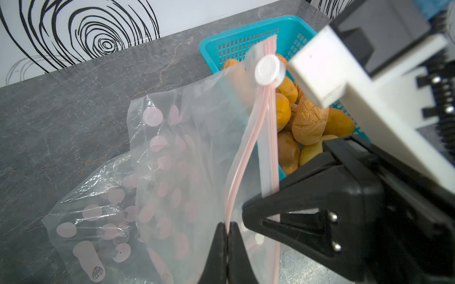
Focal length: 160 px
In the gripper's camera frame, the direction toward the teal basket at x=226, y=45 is up.
